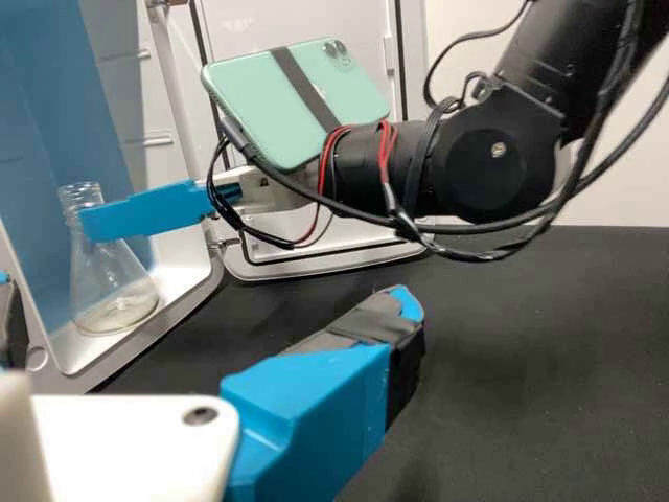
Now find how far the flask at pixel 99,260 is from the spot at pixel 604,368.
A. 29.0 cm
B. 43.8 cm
B
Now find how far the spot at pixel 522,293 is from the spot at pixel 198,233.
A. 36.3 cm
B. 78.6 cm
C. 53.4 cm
A
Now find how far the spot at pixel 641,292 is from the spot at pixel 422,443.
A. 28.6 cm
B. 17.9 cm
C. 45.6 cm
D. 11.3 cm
A
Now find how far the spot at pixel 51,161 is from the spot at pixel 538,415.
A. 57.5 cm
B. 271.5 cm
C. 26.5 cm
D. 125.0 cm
A
